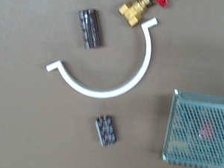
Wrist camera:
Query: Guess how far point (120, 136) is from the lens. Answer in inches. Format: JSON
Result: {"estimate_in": 21.0}
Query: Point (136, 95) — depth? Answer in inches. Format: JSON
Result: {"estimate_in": 20.3}
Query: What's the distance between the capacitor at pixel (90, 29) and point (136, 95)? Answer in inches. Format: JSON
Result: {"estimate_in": 5.6}
